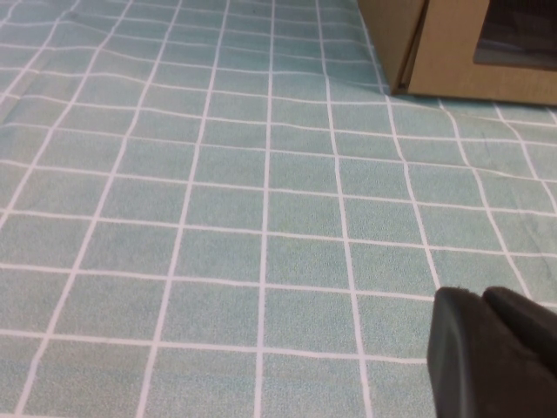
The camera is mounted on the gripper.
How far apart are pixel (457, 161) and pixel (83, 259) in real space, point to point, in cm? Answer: 25.4
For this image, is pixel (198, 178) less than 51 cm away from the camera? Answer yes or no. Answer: yes
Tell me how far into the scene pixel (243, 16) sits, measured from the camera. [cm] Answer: 51.9
